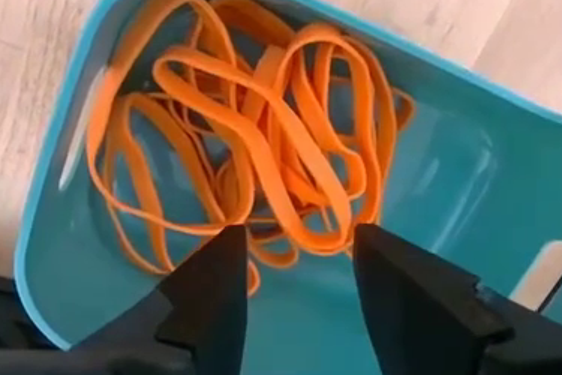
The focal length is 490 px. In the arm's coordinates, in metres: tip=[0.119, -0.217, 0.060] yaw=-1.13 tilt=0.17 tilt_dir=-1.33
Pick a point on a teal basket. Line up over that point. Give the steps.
Teal basket: at (489, 191)
Going straight down, the gripper lands at: (269, 189)
Offset right in the image ≈ 0.089 m
Offset up in the image ≈ -0.019 m
Image right, in the arm's axes = (cos(yaw), sin(yaw)) = (cos(-1.13), sin(-1.13)) = (0.427, -0.904)
Image up, in the arm's axes = (-sin(yaw), cos(yaw)) = (0.904, 0.427)
Move = offset right · image right + offset up · image up = 0.089 · (0.427, -0.904) + (-0.019) · (0.904, 0.427) = (0.021, -0.089) m
Target = tip + move = (0.119, -0.217) + (0.021, -0.089) = (0.140, -0.306) m
Distance to move = √(0.021² + (-0.089)²) = 0.091 m
Lined up before the move (within 0.02 m)? 0.091 ≥ 0.02, so no
